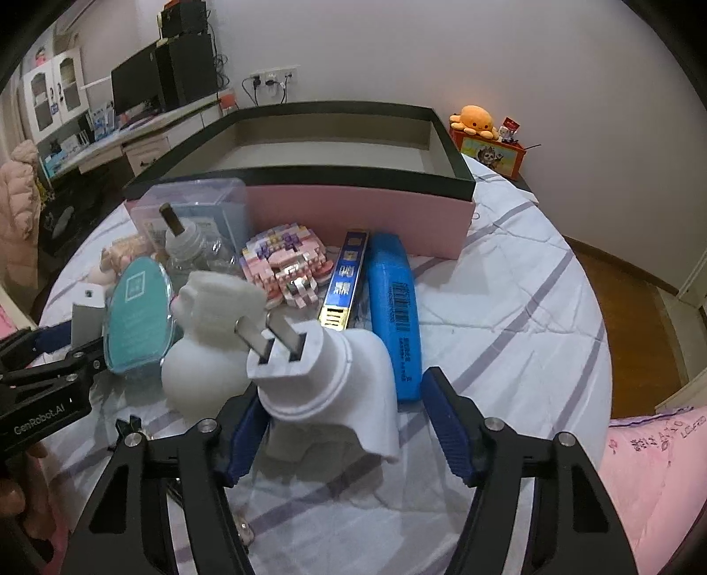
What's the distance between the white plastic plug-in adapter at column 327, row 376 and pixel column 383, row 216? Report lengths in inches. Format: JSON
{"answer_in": 5}
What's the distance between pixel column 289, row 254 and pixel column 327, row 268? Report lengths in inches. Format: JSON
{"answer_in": 1}
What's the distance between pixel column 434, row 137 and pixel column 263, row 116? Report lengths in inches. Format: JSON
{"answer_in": 9}
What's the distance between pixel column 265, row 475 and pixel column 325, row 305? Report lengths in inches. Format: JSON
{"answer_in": 3}
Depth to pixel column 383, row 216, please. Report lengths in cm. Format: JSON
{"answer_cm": 16}
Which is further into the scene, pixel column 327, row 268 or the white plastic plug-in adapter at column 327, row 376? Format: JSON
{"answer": "pixel column 327, row 268"}
